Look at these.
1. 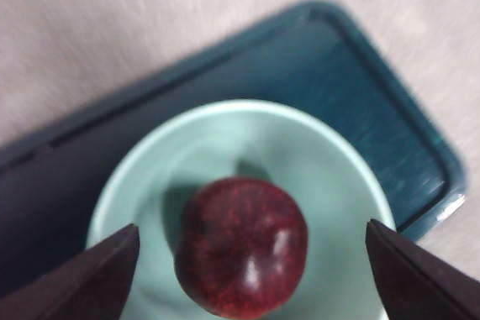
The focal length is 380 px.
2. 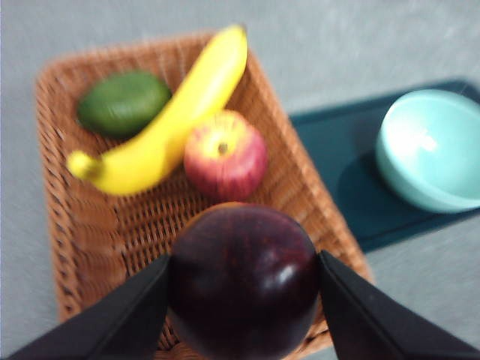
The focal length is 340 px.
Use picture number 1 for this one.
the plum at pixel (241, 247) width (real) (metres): 0.05
